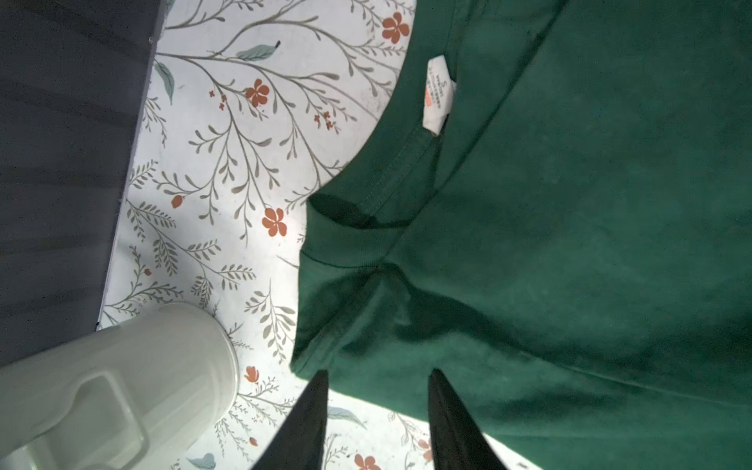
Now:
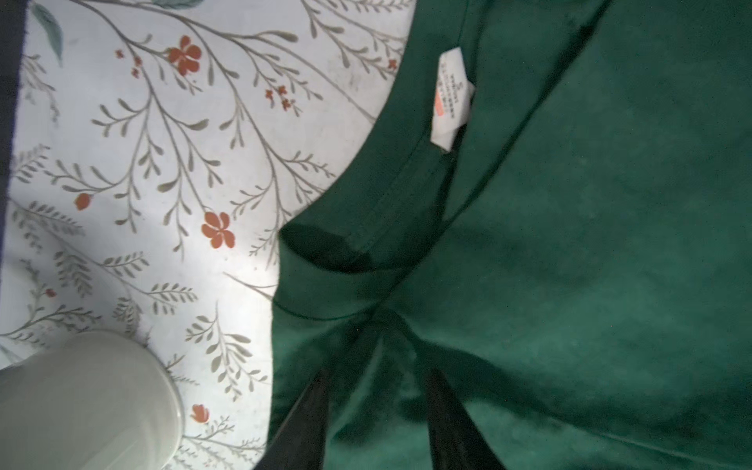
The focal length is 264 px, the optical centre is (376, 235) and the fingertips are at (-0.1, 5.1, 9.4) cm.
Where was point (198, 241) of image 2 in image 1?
[259, 231]
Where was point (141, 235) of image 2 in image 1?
[217, 227]
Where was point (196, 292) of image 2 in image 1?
[255, 272]
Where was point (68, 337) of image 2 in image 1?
[157, 307]
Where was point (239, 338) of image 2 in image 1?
[286, 309]
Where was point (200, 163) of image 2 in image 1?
[264, 170]
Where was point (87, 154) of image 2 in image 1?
[183, 166]
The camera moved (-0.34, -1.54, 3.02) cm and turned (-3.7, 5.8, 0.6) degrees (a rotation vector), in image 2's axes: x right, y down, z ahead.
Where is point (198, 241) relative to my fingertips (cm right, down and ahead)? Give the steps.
Match in image 1: (259, 231)
Lens distortion: small
With the camera's turn undone = (259, 231) rotated by (3.7, -5.8, -0.6) degrees = (225, 215)
Shift in x = 225 − 198 = 27 px
Pixels from centre = 225 − 376 = -151 px
Depth = (focal length × move right − pixels from centre × move ahead) / shift = (264 × (-0.34) − (-151) × 3.02) / 27 = (-89.76 − (-456.02)) / 27 = 366.26 / 27 = 13.6 cm
Right of the camera = (x − centre x) × depth / focal length = (198 − 376) × 13.6 / 264 = -9.2 cm
Down from the camera = (y − centre y) × depth / focal length = (241 − 235) × 13.6 / 264 = 0.3 cm
Offset = (right, down, depth) − fingertips = (-9.2, 0.3, 13.6) − (-0.1, 5.1, 9.4) = (-9.1, -4.8, 4.2) cm
Would closing now pinch that exact spot? no
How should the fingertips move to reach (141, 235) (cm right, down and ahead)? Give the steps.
Match in image 1: (217, 227)
Lens distortion: small
With the camera's turn undone = (217, 227) rotated by (3.7, -5.8, -0.6) degrees = (177, 211)
Shift in x = 177 − 141 = 36 px
Pixels from centre = 177 − 376 = -199 px
Depth = (focal length × move right − pixels from centre × move ahead) / shift = (264 × (-0.34) − (-199) × 3.02) / 36 = (-89.76 − (-600.98)) / 36 = 511.22 / 36 = 14.2 cm
Right of the camera = (x − centre x) × depth / focal length = (141 − 376) × 14.2 / 264 = -12.6 cm
Down from the camera = (y − centre y) × depth / focal length = (235 − 235) × 14.2 / 264 = 0.0 cm
Offset = (right, down, depth) − fingertips = (-12.6, 0.0, 14.2) − (-0.1, 5.1, 9.4) = (-12.5, -5.1, 4.8) cm
Would closing now pinch that exact spot? no
